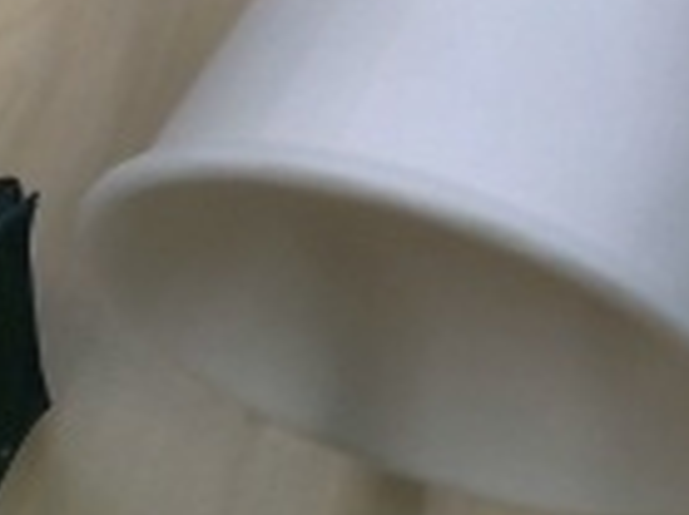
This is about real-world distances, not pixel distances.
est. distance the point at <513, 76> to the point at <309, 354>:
0.059 meters
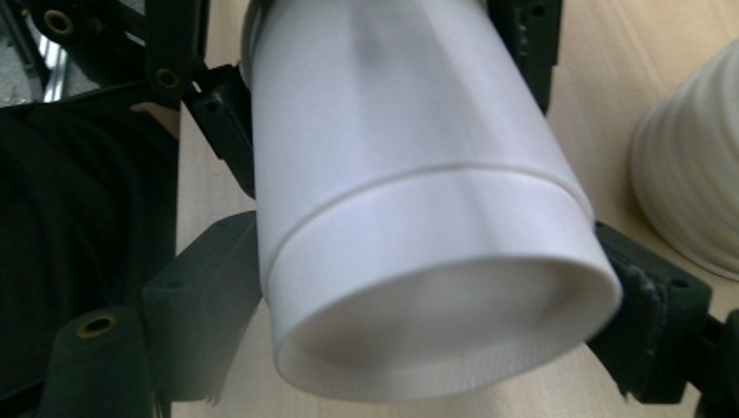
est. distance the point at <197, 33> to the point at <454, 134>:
0.064 meters
